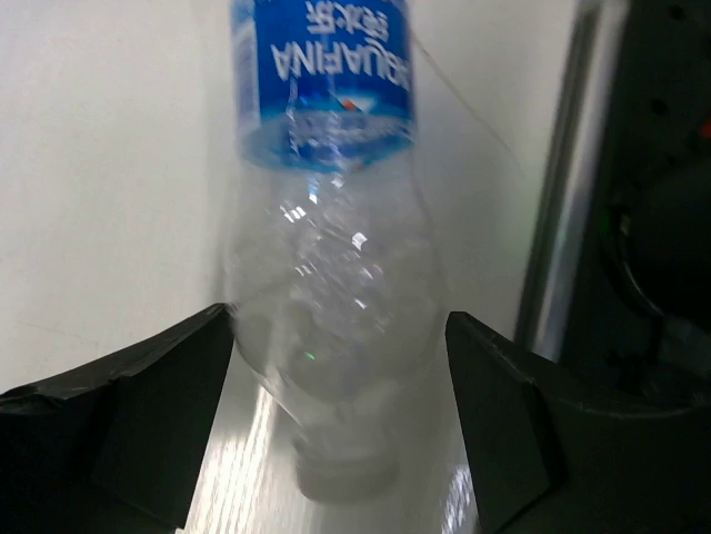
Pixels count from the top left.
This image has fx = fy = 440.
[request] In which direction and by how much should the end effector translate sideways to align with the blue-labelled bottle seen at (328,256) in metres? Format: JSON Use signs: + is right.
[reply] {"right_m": -0.003}
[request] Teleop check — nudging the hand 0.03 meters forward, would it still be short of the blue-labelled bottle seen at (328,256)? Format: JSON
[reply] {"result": false}
